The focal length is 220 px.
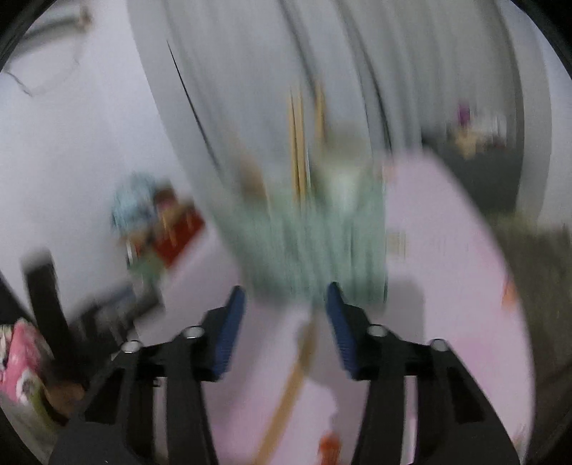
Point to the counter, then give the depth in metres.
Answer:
(446, 286), 0.219 metres

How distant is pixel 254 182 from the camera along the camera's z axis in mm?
226

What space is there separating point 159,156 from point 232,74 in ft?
2.209

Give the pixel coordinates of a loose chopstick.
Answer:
(292, 390)

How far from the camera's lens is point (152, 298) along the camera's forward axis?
0.171 meters

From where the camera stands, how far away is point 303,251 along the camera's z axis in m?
0.215

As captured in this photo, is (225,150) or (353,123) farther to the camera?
(225,150)

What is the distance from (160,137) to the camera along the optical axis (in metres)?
1.079

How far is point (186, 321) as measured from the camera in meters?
0.312

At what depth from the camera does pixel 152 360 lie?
0.207ft

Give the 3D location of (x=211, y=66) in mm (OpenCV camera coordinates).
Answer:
(-413, -972, 932)

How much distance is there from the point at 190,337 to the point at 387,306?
232mm

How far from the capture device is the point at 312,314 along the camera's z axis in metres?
0.263

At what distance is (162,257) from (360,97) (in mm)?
1400

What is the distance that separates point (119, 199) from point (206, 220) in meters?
0.651

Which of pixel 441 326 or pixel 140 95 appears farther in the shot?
pixel 140 95

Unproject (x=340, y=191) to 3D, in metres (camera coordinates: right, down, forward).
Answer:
(0.054, -0.043, 0.199)

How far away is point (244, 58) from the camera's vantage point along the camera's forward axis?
859 mm

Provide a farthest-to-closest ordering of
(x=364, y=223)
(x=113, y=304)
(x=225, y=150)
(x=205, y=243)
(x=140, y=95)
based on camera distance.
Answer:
(x=225, y=150) > (x=140, y=95) > (x=205, y=243) > (x=113, y=304) > (x=364, y=223)
